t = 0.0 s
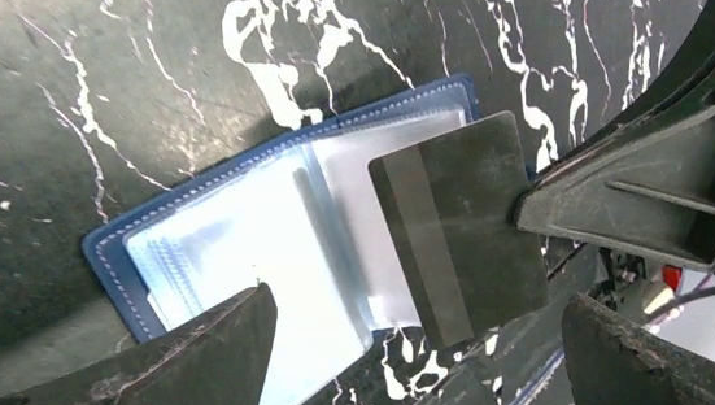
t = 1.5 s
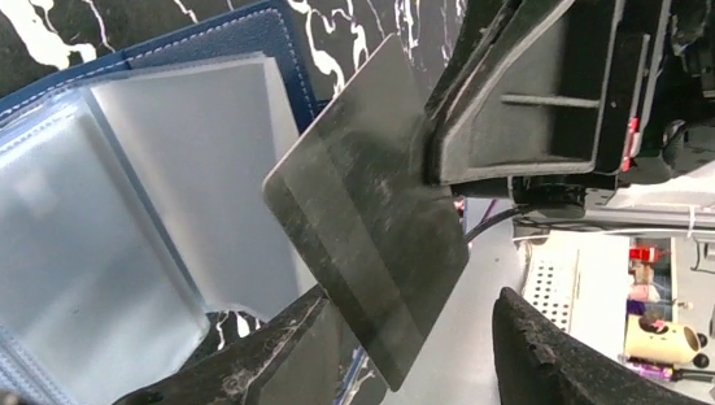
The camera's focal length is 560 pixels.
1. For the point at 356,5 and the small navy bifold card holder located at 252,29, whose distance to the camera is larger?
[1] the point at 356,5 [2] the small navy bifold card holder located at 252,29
[1] the point at 356,5
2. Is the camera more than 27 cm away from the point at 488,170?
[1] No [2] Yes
[1] No
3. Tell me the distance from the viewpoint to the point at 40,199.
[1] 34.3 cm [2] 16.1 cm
[2] 16.1 cm
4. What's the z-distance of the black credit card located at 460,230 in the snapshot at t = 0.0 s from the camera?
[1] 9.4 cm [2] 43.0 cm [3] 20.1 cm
[3] 20.1 cm
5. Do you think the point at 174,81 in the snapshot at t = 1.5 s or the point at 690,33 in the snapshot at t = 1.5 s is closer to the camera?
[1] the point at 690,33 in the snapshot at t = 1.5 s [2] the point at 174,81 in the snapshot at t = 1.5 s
[2] the point at 174,81 in the snapshot at t = 1.5 s
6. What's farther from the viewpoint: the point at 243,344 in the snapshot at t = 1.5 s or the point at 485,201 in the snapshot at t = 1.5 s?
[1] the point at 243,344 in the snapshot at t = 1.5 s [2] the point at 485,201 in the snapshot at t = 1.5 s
[2] the point at 485,201 in the snapshot at t = 1.5 s
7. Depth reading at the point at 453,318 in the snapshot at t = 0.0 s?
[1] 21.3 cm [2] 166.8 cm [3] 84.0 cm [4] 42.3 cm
[1] 21.3 cm
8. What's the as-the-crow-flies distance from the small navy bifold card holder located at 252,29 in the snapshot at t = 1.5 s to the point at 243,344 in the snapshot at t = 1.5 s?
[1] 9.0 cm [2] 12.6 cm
[2] 12.6 cm
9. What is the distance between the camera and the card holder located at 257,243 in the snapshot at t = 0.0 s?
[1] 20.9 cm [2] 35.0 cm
[1] 20.9 cm
